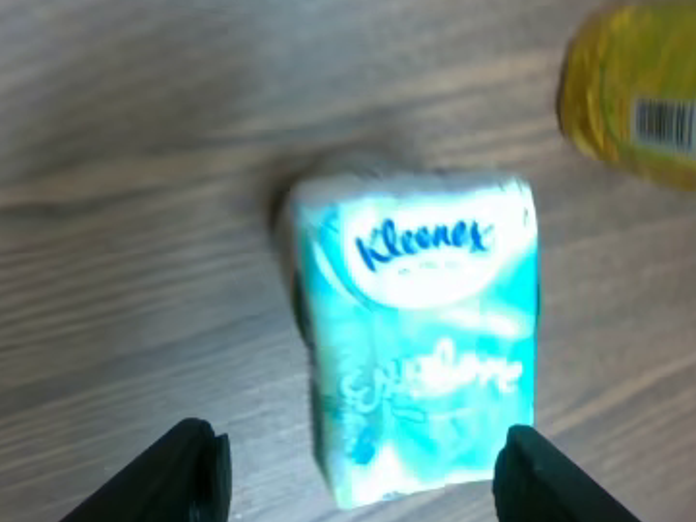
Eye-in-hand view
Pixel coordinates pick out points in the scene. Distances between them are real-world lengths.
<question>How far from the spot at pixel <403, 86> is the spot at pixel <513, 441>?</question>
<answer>About 6.6 in.</answer>
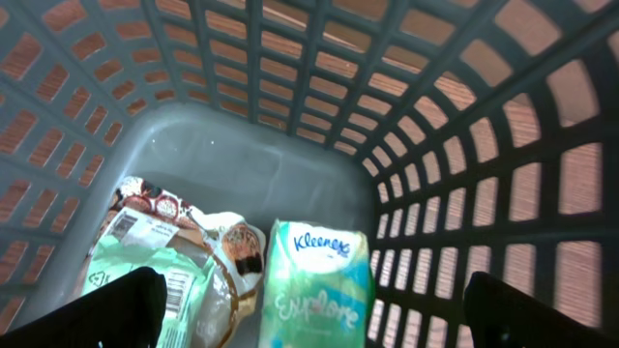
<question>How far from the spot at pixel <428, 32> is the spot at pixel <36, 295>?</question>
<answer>About 12.0 in.</answer>
